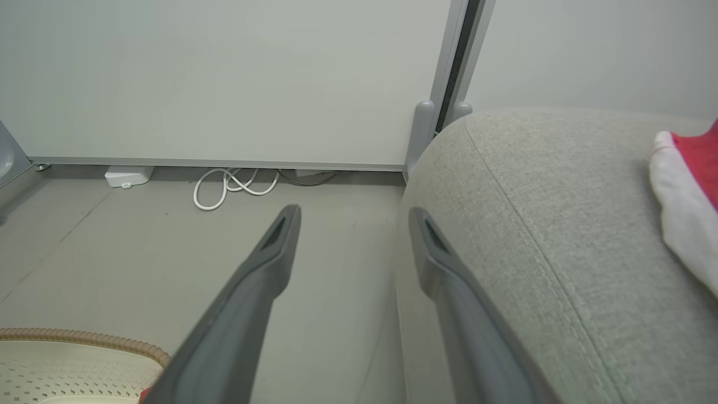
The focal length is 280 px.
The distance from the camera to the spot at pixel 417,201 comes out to 12.1 in.
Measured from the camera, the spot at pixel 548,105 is 22.8 in away.
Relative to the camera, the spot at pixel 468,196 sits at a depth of 8.6 in.
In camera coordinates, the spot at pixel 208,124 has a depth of 23.1 in.
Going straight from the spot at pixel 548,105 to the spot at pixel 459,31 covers 10.4 in.
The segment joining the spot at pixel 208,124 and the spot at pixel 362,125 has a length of 13.1 in.
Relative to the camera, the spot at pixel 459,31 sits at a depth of 19.2 in.
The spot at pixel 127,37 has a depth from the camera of 18.5 in.
